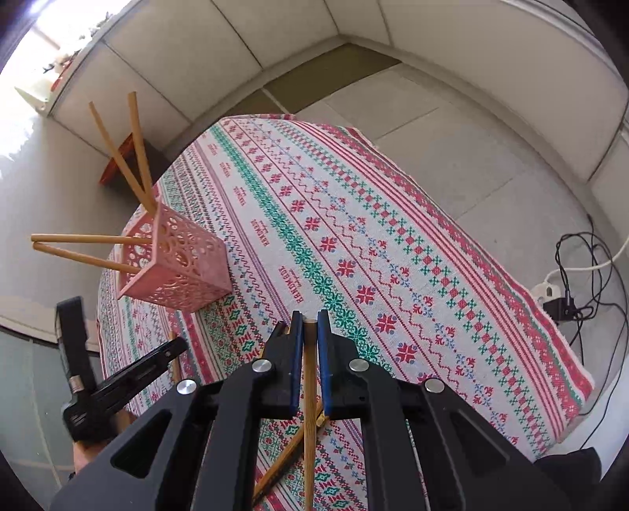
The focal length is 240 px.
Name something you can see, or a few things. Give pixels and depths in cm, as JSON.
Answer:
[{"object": "chopstick", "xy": [309, 413], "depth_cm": 12.1}]

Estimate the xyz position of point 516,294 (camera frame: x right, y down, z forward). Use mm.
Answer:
(174, 29, 148)

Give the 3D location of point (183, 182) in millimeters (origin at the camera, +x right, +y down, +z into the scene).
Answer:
(-213, -129, 353)

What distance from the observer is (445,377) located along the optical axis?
14.4cm

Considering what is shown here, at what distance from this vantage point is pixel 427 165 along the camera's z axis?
485 mm

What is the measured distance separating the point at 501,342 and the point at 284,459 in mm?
207

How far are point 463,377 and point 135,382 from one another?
0.27 m

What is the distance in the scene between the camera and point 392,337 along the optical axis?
6.76 inches

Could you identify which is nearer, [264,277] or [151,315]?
[264,277]

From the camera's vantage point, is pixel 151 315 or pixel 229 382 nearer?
pixel 229 382

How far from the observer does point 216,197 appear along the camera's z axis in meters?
0.31

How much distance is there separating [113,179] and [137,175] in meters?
0.10

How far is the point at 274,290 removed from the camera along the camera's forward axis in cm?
22.6

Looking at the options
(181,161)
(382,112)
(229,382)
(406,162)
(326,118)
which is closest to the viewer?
(229,382)

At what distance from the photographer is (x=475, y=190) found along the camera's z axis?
1.383 ft

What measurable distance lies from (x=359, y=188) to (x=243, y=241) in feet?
0.45

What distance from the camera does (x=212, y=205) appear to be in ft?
1.01

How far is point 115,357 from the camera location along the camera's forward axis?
12.46 inches
